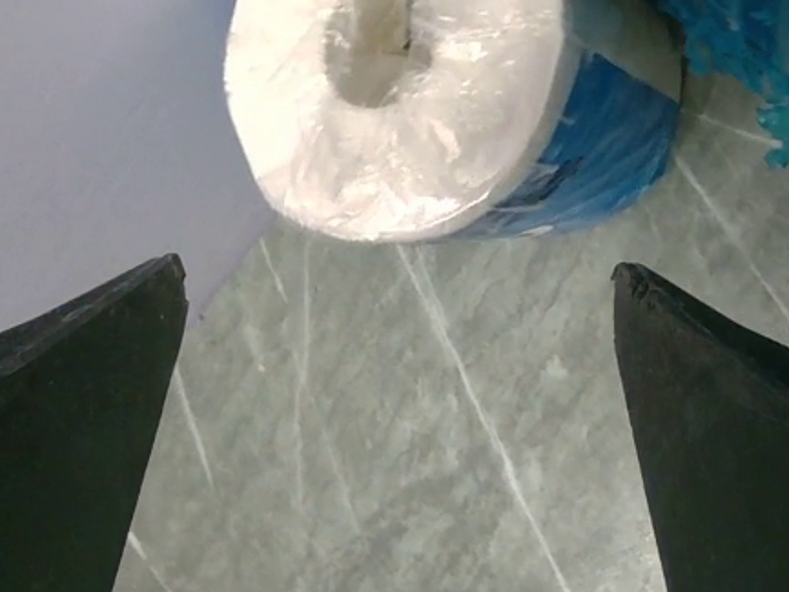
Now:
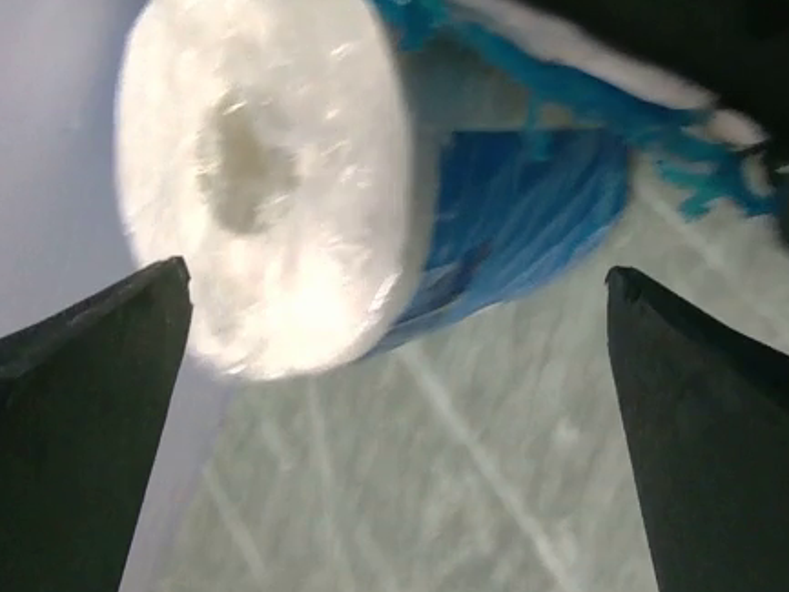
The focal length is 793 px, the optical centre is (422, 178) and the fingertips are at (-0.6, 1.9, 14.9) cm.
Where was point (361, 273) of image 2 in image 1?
[483, 155]
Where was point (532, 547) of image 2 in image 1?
[499, 470]
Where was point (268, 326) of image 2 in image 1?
[370, 192]
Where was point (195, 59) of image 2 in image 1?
out of view
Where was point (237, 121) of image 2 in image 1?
[383, 3]
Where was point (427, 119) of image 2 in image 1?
[578, 32]
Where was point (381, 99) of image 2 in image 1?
[543, 6]
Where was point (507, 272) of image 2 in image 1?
[573, 197]
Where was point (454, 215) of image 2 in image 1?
[572, 123]
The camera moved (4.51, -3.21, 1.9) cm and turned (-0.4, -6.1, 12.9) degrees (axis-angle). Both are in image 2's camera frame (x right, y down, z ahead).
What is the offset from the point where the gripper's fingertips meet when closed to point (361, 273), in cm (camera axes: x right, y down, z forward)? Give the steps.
Same point in image 1: (483, 155)
Lens distortion: small
Without the rotation = (483, 155) rotated by (0.4, 6.1, -12.9) degrees = (561, 126)
Disparity in x = 561 - 361 = 200 px
Pixels from centre = 561 - 422 = 139 px
Depth = (focal length * move right - pixels from centre * move ahead) / disparity = (793 * 4.51 - 139 * 1.9) / 200 = (3576.43 - 264.1) / 200 = 3312.33 / 200 = 16.6 cm
Right of the camera = (x - centre x) * depth / focal length = (361 - 422) * 16.6 / 793 = -1.3 cm
Down from the camera = (y - centre y) * depth / focal length = (273 - 178) * 16.6 / 793 = 2.0 cm
From the fingertips = (right, down, depth) - fingertips = (-1.3, 2.0, 16.6) - (-0.6, 1.9, 14.9) = (-0.7, 0.1, 1.7) cm
If I closed now, would that point be between the fingertips? maybe
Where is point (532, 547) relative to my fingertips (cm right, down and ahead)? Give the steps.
Same point in image 1: (499, 470)
Lens distortion: small
Without the rotation = (499, 470) rotated by (0.4, 6.1, -12.9) degrees = (649, 435)
Disparity in x = 649 - 532 = 117 px
Pixels from centre = 649 - 422 = 227 px
Depth = (focal length * move right - pixels from centre * move ahead) / disparity = (793 * 4.51 - 227 * 1.9) / 117 = (3576.43 - 431.3) / 117 = 3145.13 / 117 = 26.9 cm
Right of the camera = (x - centre x) * depth / focal length = (532 - 422) * 26.9 / 793 = 3.7 cm
Down from the camera = (y - centre y) * depth / focal length = (547 - 178) * 26.9 / 793 = 12.5 cm
From the fingertips = (right, down, depth) - fingertips = (3.7, 12.5, 26.9) - (-0.6, 1.9, 14.9) = (4.3, 10.6, 12.0) cm
If I closed now, would that point be between the fingertips? no
